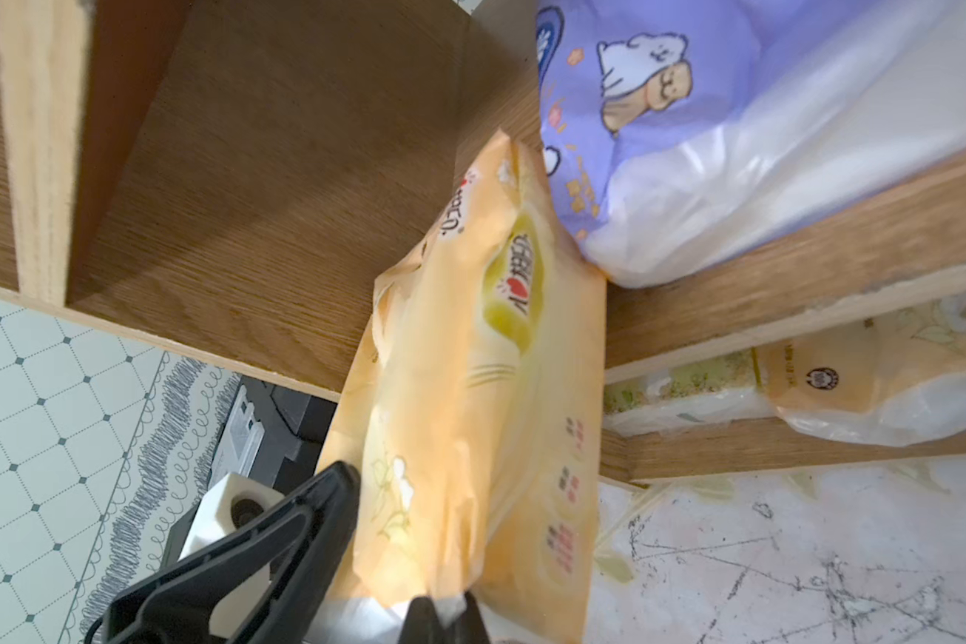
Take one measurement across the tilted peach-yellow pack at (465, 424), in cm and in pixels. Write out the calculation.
Real size ≈ 10.6 cm
Edge pixels: (458, 594), (477, 155)
Size in the image = √((477 − 458)² + (594 − 155)²) = 439 px
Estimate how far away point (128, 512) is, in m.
0.511
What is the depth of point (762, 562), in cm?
25.5
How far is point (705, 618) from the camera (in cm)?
26.8
